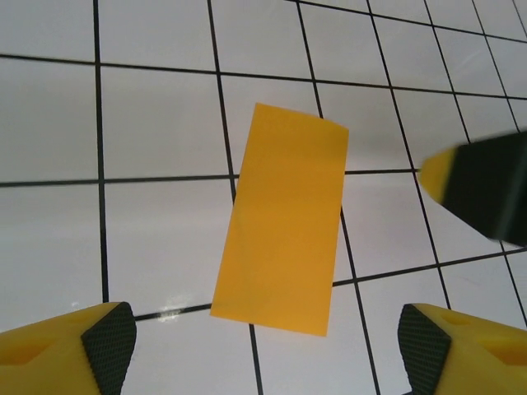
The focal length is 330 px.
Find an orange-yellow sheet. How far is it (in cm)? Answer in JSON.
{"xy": [275, 279], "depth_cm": 26.3}
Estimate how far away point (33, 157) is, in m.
0.227
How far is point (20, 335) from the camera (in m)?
0.071
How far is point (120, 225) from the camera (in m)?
0.235
